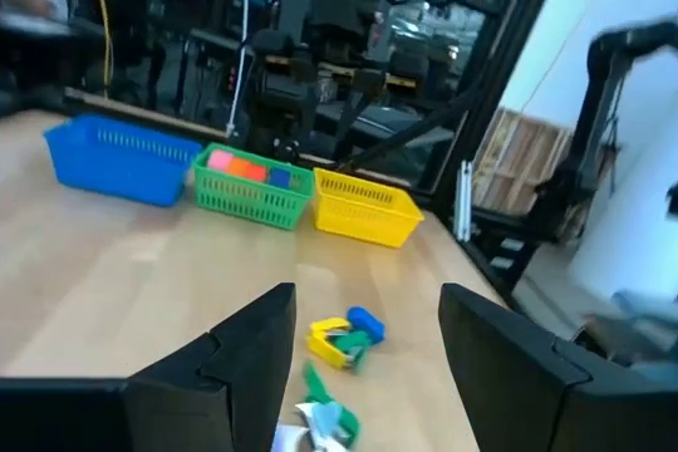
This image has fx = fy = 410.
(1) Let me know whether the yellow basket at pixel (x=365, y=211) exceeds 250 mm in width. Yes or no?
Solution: No.
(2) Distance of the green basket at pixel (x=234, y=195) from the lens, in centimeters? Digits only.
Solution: 50.3
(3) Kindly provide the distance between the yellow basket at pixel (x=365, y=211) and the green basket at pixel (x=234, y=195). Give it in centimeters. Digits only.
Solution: 17.3
